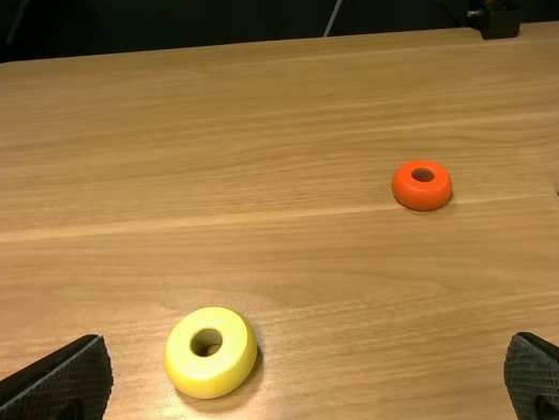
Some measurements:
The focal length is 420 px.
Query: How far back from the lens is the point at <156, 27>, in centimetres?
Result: 63.2 centimeters
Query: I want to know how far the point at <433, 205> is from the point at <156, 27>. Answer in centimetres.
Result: 52.0 centimeters
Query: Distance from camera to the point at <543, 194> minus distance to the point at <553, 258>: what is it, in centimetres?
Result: 4.5 centimeters
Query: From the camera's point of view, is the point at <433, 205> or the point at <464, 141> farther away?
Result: The point at <464, 141>
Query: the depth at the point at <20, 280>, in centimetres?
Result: 29.1 centimeters
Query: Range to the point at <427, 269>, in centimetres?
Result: 26.3 centimeters
